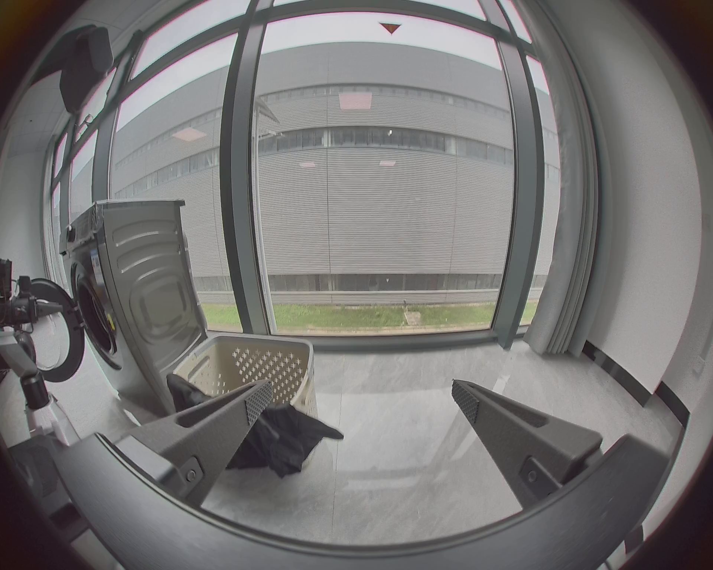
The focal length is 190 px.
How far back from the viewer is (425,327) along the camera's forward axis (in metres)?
1.118

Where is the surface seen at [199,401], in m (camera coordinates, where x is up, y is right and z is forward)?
(-0.276, -0.372, 0.332)

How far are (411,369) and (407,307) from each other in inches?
13.47

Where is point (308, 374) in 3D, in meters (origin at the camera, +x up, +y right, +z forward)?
(-0.218, -0.118, 0.435)

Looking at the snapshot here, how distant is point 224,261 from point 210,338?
1.839 feet

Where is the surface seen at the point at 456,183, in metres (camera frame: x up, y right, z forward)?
(0.517, 0.509, 0.850)

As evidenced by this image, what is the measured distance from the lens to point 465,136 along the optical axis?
760 mm

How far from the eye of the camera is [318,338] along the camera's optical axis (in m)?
1.095

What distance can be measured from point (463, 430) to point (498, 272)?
2.935 feet

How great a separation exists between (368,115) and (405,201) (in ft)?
1.507

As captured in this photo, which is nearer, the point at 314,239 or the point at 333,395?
the point at 333,395

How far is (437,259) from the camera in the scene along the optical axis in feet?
3.234

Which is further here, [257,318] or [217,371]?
[257,318]

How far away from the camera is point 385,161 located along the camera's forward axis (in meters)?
0.818

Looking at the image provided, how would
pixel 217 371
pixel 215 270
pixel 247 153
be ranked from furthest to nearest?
pixel 215 270 → pixel 247 153 → pixel 217 371

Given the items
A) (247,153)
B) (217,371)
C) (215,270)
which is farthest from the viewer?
(215,270)

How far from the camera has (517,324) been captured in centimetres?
93.6

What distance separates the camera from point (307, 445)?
1.273ft

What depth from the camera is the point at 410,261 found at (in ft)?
3.239

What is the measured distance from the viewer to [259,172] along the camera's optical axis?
81.5cm

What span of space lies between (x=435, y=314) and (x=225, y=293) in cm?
124.4

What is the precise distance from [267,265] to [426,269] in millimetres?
855

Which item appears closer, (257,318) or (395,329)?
(257,318)
